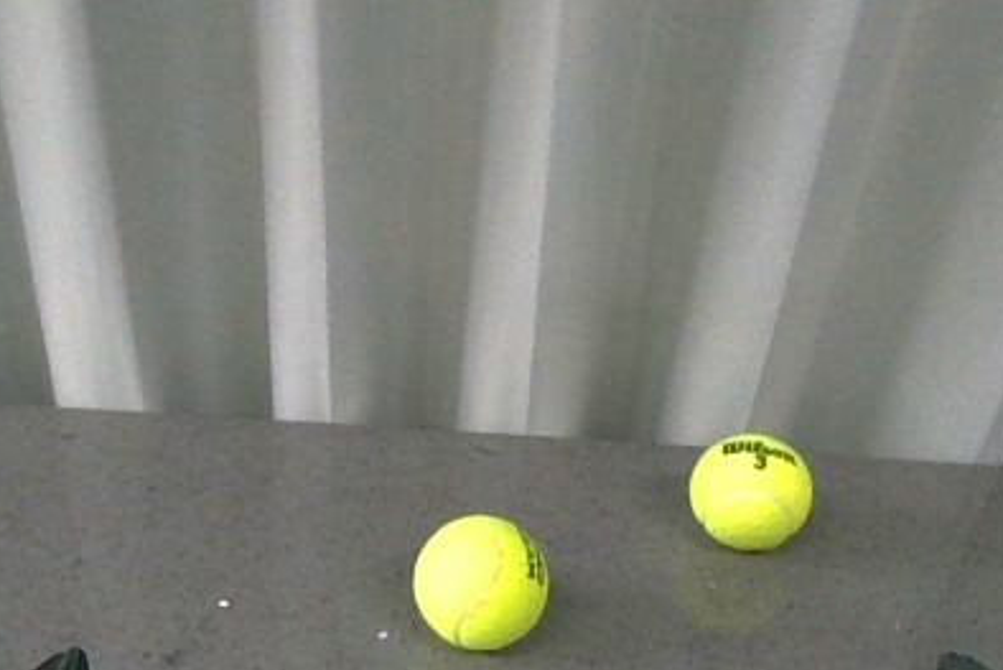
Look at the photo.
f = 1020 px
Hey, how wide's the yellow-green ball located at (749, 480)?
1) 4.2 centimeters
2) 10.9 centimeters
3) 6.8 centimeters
3
